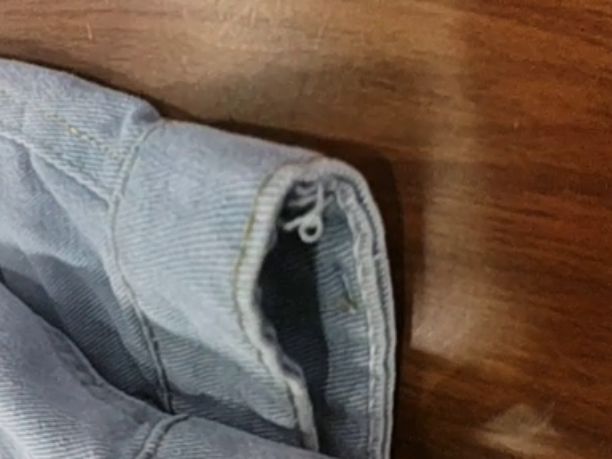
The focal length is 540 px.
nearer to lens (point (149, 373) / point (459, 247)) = point (459, 247)
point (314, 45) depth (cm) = 9
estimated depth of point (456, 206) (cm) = 9
